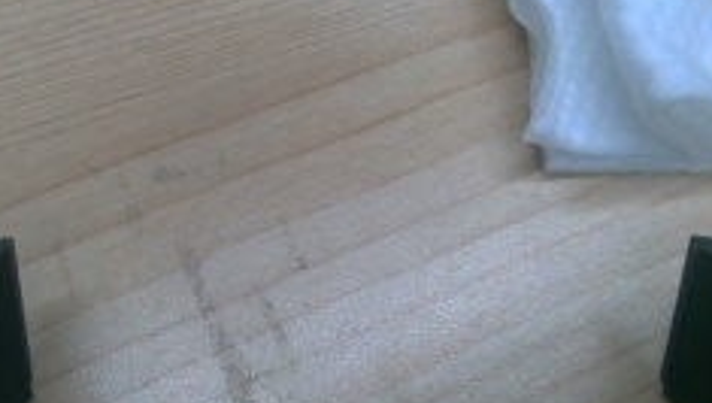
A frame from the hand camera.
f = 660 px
### Depth reading at the tissue at pixel <616, 28> (cm)? Answer in JSON.
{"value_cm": 11.9}

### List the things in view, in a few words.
Wooden surface, tissue or cloth, two gripper tips

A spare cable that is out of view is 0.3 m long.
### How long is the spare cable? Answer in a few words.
0.3 m

### Depth to pixel <374, 392>, please. Answer in cm. Answer in JSON.
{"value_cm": 9.9}

### How far back from the lens is pixel <634, 362> (cm)? Answer in JSON.
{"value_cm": 10.6}

### Find the distance between pixel <322, 283> and the camera. Answer in cm. Answer in JSON.
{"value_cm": 10.6}

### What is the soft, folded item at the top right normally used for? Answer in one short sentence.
It looks like a tissue or cloth, which is normally used for wiping things clean.

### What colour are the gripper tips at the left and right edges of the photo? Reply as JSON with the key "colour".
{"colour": "black"}

